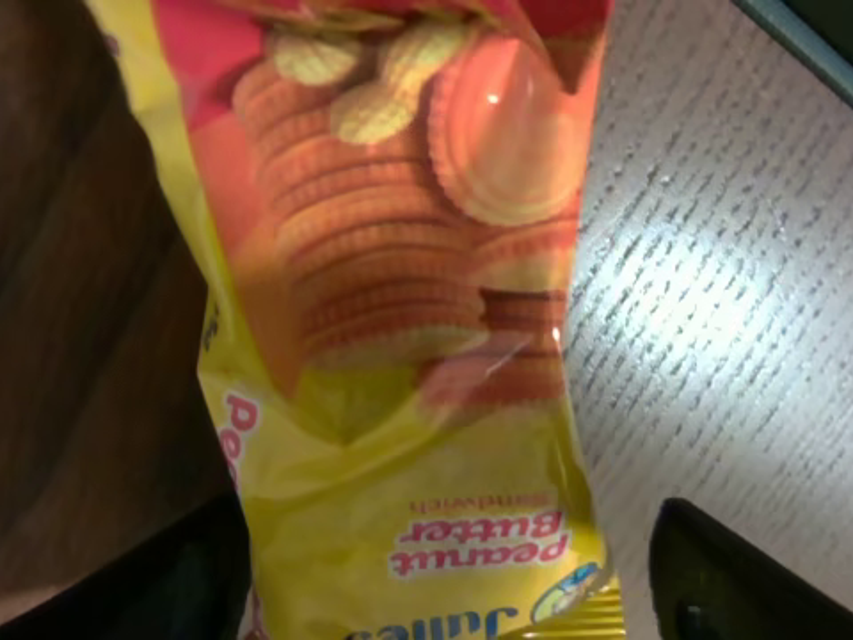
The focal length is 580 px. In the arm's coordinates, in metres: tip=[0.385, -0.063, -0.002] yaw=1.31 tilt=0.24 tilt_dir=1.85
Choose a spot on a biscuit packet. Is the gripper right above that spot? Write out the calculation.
Biscuit packet: pixel (406, 312)
Going straight down, the gripper lands at: (443, 524)
Error right in the picture ≈ -0.008 m
Error up in the picture ≈ 0.043 m
Picture right, in the arm's axes = (cos(yaw), sin(yaw)) = (cos(1.31), sin(1.31)) = (0.258, 0.966)
Picture up, in the arm's axes = (-sin(yaw), cos(yaw)) = (-0.966, 0.258)
Move = error right · picture right + error up · picture up = -0.008 · (0.258, 0.966) + 0.043 · (-0.966, 0.258) = (-0.044, 0.003) m
Goal = tip + move = (0.385, -0.063) + (-0.044, 0.003) = (0.341, -0.060) m
Distance to move = √((-0.044)² + 0.003²) = 0.044 m
Lined up (within 0.02 m)? 0.044 ≥ 0.02, so no
